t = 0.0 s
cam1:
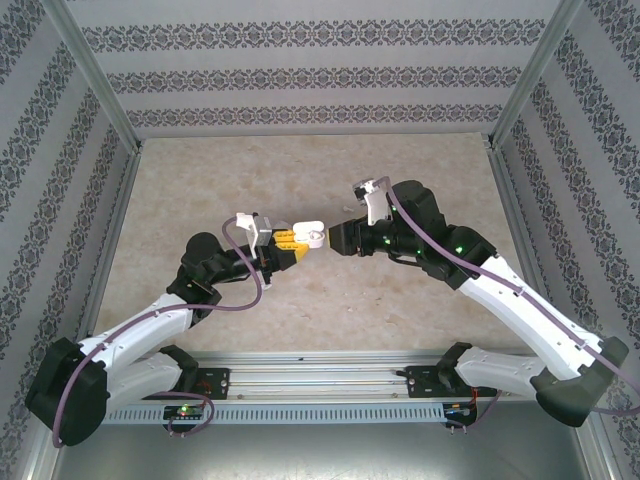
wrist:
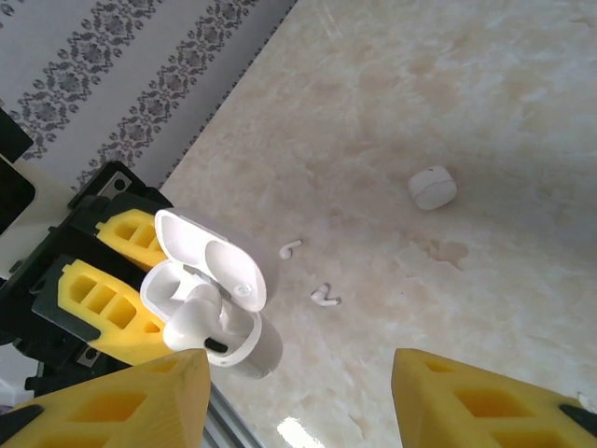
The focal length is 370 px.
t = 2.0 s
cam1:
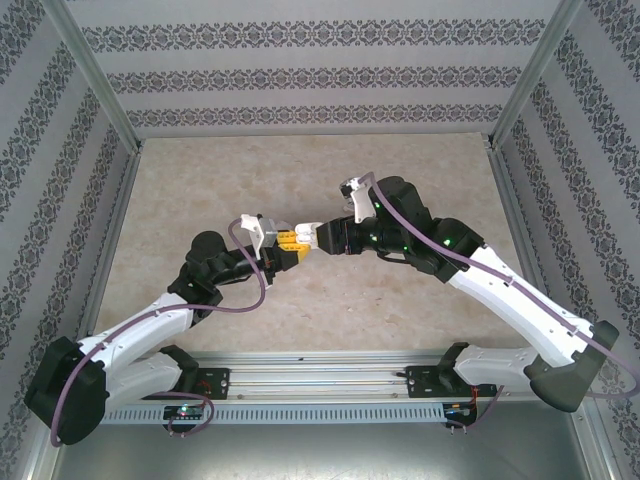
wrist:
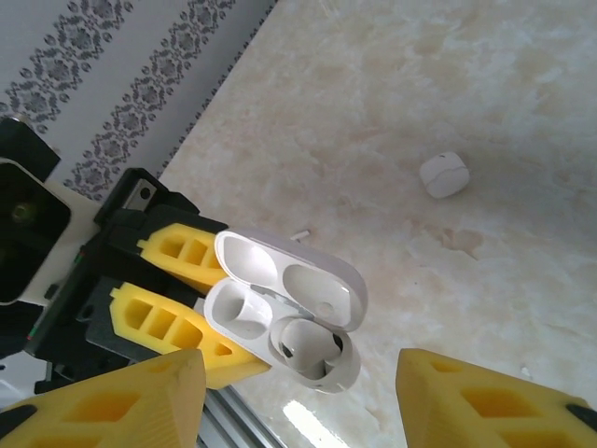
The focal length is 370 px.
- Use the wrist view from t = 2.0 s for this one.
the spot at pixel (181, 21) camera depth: 654 mm
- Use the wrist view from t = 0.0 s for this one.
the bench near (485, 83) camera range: 441 mm
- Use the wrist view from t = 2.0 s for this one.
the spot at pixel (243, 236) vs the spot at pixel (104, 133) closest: the spot at pixel (243, 236)
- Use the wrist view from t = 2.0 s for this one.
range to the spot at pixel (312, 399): 386 mm
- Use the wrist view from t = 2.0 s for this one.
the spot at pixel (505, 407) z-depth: 70 mm
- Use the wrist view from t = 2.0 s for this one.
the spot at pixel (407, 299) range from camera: 377 mm
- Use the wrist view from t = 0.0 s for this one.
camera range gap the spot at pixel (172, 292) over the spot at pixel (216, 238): 26 mm
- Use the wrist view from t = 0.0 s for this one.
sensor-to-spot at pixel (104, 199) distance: 173 mm
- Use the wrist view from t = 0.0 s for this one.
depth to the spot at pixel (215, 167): 634 mm
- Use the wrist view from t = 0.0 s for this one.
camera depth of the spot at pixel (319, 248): 459 mm
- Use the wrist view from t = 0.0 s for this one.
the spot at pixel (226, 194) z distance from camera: 590 mm
